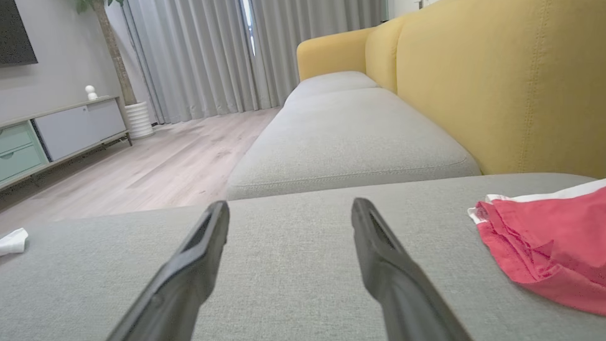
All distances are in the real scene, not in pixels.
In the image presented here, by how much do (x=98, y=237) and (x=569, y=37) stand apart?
2.519ft

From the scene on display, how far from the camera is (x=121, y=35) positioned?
345.7cm

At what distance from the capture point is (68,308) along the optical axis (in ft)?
0.926

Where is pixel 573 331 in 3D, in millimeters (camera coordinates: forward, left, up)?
(204, -183, -109)

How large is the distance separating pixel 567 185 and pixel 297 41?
11.305 ft

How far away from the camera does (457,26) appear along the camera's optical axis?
2.529ft

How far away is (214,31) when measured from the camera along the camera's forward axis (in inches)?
138.76

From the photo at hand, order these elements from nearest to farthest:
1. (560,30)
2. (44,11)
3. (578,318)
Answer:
1. (578,318)
2. (560,30)
3. (44,11)

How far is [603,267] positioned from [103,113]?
10.309ft

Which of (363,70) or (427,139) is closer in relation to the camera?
(427,139)

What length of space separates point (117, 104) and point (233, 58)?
1.414 meters

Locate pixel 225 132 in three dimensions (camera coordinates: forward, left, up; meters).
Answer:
(2.846, 0.724, 0.356)

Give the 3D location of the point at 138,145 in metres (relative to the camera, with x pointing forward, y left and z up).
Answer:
(2.917, 1.608, 0.247)

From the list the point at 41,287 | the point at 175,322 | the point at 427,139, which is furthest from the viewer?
the point at 427,139

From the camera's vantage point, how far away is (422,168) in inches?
24.29

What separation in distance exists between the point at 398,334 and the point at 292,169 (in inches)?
23.63

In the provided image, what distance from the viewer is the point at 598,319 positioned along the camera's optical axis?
8.26 inches

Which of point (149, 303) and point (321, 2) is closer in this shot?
point (149, 303)

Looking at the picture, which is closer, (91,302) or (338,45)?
(91,302)

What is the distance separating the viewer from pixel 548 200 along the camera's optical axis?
337 mm

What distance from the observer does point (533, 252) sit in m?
0.260

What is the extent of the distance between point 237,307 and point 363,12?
366.0 cm

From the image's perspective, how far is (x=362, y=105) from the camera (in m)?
1.105
